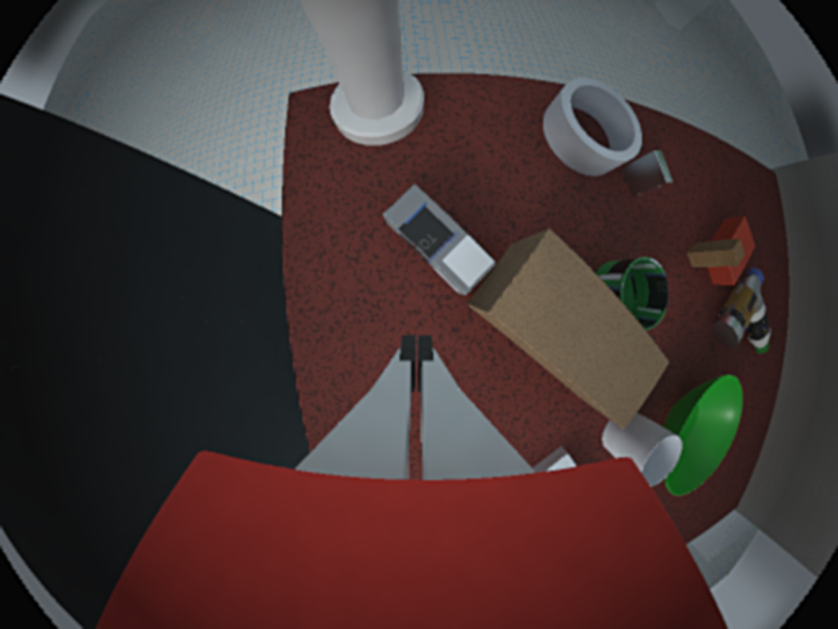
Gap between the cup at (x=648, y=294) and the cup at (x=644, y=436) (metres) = 0.105
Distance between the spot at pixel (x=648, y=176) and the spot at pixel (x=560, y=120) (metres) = 0.109
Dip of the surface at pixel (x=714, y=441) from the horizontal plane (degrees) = 56
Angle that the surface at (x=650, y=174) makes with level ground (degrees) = 90
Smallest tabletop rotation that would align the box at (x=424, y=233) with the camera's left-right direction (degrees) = 44
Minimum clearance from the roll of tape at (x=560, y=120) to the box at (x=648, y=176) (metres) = 0.010
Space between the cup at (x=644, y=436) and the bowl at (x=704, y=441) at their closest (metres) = 0.011
